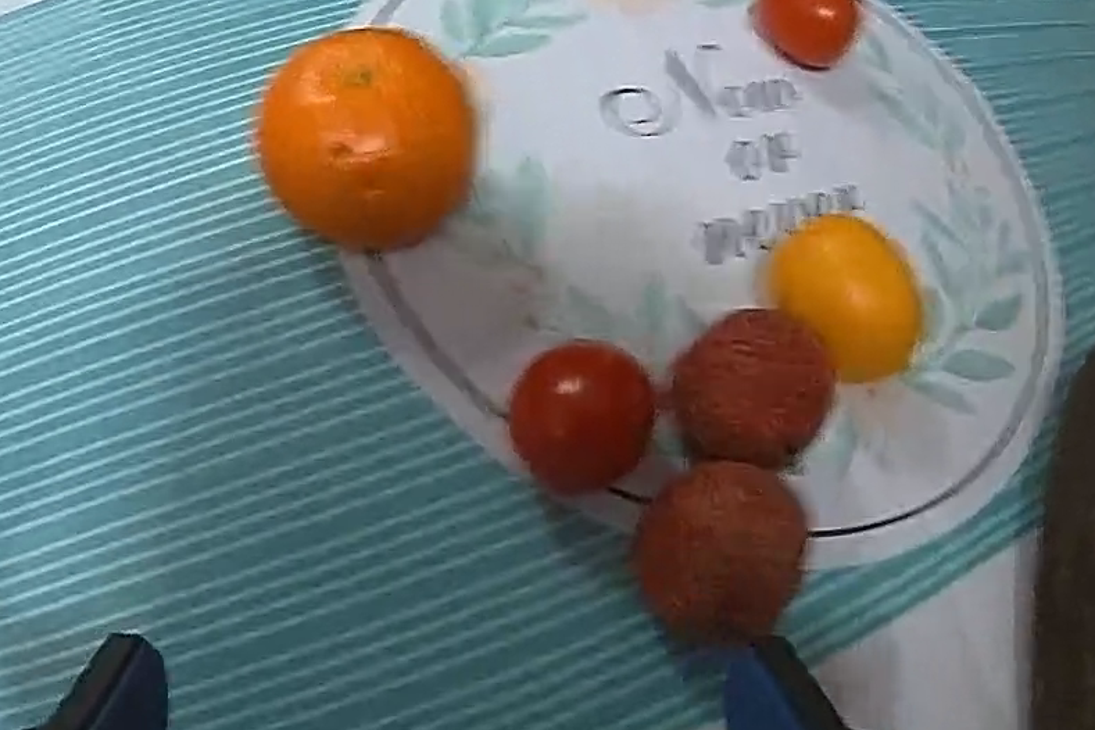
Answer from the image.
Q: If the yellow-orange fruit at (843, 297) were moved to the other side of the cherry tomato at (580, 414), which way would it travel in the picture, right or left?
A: Left
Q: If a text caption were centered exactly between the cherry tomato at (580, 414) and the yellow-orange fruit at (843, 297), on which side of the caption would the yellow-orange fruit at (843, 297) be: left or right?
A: Right
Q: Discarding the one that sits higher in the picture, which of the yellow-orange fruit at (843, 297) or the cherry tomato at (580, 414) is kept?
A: The cherry tomato
